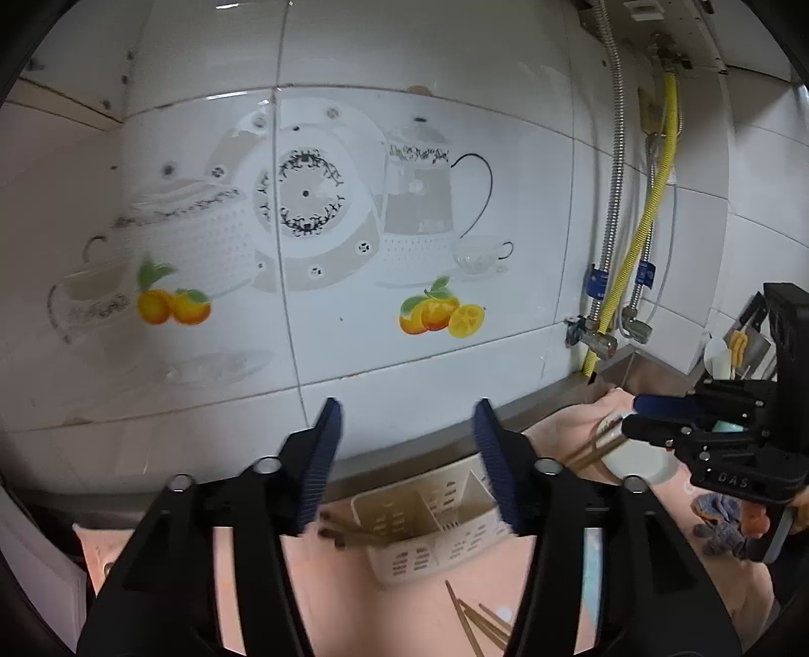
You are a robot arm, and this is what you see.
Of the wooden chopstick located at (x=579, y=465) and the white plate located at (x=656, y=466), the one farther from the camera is the white plate.
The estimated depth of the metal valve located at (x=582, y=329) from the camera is 0.409 m.
